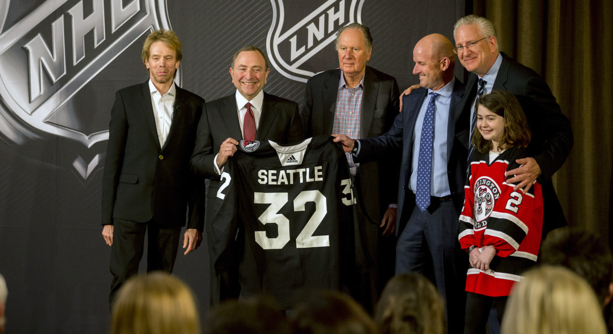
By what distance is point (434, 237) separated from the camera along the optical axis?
21.1 ft

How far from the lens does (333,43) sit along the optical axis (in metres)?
8.39

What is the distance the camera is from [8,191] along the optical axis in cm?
872

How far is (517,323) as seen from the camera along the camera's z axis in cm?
259

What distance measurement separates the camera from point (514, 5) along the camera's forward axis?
8.16m

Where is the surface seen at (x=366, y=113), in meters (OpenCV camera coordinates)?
(0.38, -0.33, 7.23)

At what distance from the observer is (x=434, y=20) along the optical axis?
26.6 feet

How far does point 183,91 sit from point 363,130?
1.15 metres

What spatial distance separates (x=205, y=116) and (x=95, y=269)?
7.31 feet

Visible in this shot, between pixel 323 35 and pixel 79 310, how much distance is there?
8.98ft

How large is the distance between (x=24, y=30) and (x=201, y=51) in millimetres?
1340

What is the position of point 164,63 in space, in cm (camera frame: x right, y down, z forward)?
(-86, -62, 696)

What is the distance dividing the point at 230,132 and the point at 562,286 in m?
4.41

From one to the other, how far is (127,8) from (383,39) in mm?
1914

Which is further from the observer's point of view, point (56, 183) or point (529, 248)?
point (56, 183)

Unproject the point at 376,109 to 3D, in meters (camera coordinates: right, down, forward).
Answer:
(0.44, -0.36, 7.25)

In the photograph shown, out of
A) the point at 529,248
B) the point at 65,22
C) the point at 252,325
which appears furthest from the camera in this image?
the point at 65,22

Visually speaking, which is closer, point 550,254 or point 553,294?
point 553,294

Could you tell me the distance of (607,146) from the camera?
8.08m

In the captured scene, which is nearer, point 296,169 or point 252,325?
point 252,325

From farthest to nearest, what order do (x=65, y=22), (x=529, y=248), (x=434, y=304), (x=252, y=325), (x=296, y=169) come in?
(x=65, y=22) > (x=296, y=169) > (x=529, y=248) > (x=434, y=304) > (x=252, y=325)

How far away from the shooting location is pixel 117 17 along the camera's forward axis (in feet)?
28.0

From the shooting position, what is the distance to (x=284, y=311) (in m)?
6.77
